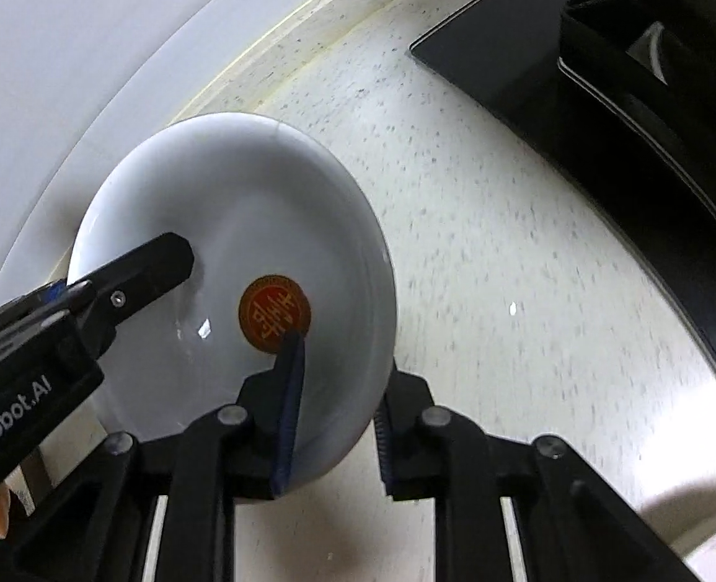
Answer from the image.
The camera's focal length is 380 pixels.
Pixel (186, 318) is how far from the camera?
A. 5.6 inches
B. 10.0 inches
A. 5.6 inches
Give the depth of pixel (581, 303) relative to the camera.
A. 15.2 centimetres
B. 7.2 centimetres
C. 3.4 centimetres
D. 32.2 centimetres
A. 15.2 centimetres
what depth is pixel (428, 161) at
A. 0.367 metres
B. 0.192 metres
B. 0.192 metres
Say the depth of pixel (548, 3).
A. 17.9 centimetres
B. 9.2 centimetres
A. 17.9 centimetres
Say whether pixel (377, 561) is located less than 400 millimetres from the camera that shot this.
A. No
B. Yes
B. Yes
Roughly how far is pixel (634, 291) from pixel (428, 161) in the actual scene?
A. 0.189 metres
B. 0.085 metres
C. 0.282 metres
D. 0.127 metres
D. 0.127 metres
